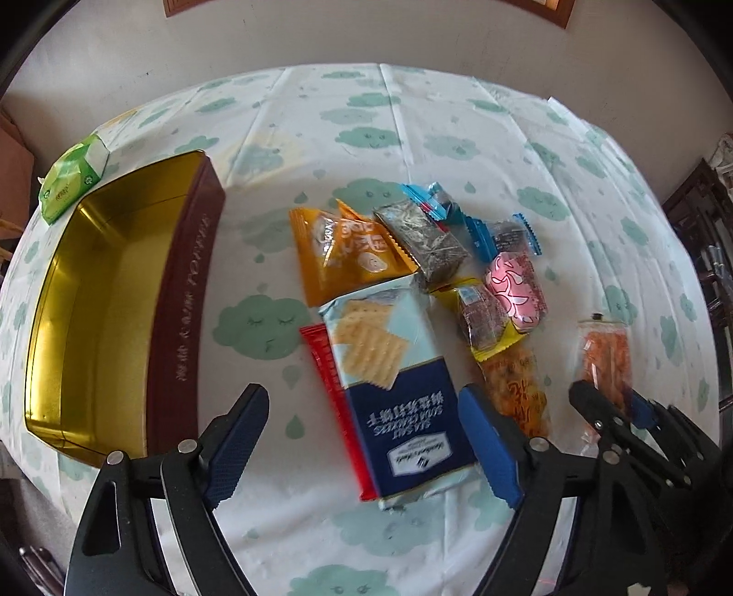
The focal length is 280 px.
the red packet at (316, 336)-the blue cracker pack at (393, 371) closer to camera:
blue cracker pack
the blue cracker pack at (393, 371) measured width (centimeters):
5.2
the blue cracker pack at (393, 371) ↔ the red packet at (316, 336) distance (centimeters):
5.2
